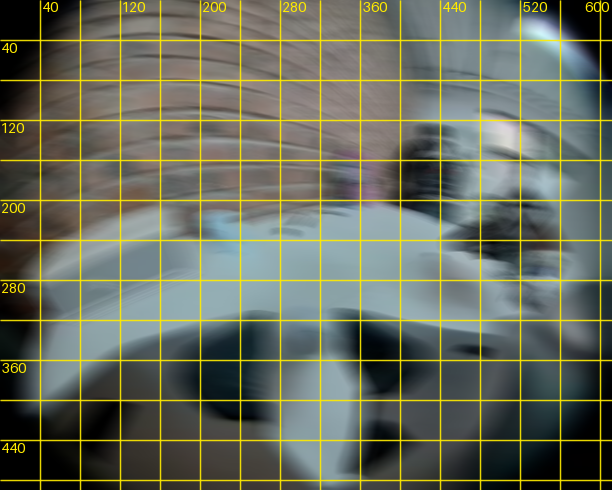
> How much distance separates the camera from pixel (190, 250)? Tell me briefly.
By my estimate, pixel (190, 250) is 22.5 centimeters from the camera.
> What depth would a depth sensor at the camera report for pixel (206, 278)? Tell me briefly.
The depth of pixel (206, 278) is 17.1 centimeters.
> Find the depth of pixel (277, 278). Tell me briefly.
The camera sees pixel (277, 278) at a depth of 18.9 centimeters.
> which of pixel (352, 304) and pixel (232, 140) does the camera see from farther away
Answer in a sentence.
Between pixel (232, 140) and pixel (352, 304), the one that lies farther from the camera is pixel (232, 140).
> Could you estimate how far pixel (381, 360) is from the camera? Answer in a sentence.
In this image, the depth of pixel (381, 360) is roughly 5.2 centimeters.
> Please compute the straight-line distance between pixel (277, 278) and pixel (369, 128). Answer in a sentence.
The segment joining pixel (277, 278) and pixel (369, 128) has a length of 89.2 centimeters.
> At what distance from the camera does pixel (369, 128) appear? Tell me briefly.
The z-distance from the camera to pixel (369, 128) is 62.5 centimeters.
